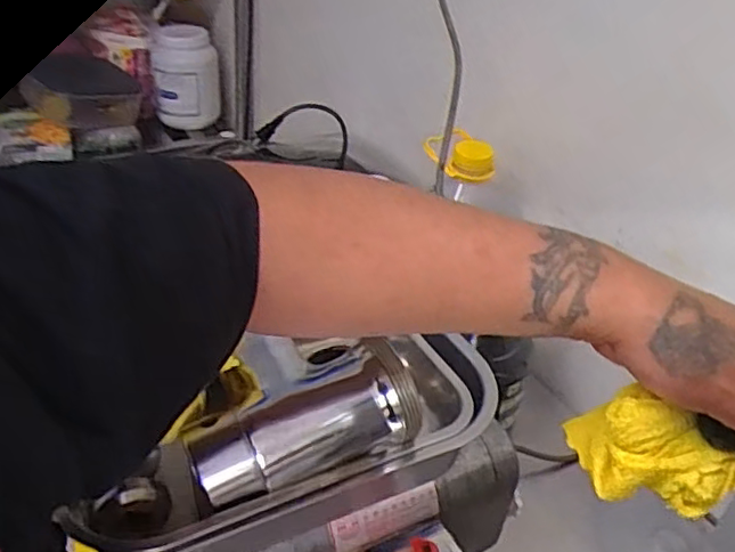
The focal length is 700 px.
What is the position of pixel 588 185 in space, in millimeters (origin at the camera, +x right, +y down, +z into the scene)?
(327, -134, 1035)

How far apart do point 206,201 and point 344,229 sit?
7.4 centimetres

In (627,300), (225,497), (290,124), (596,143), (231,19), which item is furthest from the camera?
(231,19)

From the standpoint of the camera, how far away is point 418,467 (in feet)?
1.692

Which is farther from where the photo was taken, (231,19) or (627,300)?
(231,19)

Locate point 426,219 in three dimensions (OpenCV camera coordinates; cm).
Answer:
(3.3, -3.1, 38.4)

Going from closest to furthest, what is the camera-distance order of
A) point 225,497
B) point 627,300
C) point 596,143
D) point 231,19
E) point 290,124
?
point 627,300 → point 225,497 → point 596,143 → point 290,124 → point 231,19

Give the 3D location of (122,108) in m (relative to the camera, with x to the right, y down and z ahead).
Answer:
(-0.596, -0.406, 1.698)

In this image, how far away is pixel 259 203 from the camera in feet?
1.238

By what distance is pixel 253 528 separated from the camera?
46.0 cm

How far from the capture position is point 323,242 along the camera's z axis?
37.2 cm

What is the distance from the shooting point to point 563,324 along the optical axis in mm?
379

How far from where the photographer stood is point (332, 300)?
1.249ft

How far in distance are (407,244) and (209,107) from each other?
1417mm

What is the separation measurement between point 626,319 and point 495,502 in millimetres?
371

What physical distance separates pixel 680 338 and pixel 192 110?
1.503 m

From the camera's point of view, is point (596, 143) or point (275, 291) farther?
point (596, 143)

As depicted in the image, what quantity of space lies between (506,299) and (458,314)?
2.8 cm

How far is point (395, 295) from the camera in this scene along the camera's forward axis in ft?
1.252

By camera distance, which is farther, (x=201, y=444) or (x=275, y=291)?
(x=201, y=444)

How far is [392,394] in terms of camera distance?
0.501 m

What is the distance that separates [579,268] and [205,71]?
1.373 m

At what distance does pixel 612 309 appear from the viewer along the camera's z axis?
36.2 centimetres
